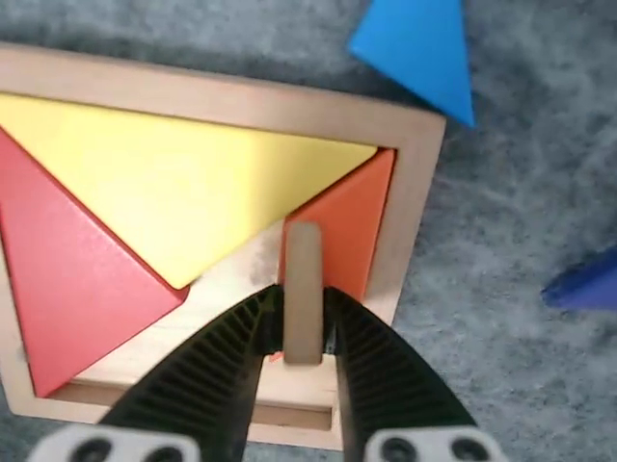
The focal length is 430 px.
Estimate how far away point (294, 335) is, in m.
0.111
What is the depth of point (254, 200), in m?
0.116
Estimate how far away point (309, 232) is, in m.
0.118
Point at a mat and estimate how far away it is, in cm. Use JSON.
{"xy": [521, 192], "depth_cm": 12.2}
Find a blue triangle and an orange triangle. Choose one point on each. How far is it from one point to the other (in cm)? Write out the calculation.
Blue triangle: at (424, 53), depth: about 9.7 cm
Orange triangle: at (356, 224), depth: about 11.8 cm
Difference across the image: about 4.0 cm
Depth difference = 11.8 - 9.7 = 2.1 cm
Distance = sqrt(difference across the image^2 + depth difference^2) = sqrt(4.0^2 + 2.1^2) = 4.5 cm
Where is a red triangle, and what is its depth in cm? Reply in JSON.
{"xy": [78, 283], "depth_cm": 12.8}
